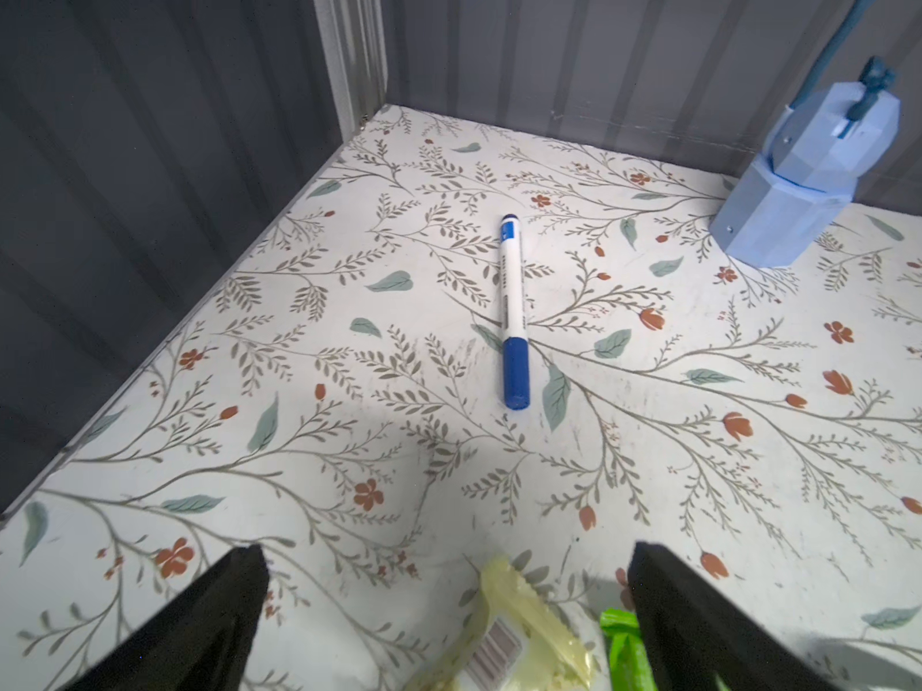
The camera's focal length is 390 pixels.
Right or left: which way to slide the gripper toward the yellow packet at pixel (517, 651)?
Right.
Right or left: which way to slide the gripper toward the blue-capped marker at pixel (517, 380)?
Right.
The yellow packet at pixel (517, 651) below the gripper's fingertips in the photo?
Yes.
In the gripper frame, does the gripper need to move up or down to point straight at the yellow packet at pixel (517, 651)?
Down.
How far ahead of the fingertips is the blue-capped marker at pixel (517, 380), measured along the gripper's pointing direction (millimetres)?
123 millimetres.
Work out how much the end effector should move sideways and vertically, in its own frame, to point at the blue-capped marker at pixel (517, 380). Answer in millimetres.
Right: 43 millimetres / down: 26 millimetres.
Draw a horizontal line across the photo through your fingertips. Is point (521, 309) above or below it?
Above.
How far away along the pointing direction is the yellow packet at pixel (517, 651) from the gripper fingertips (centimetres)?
1.8 centimetres.
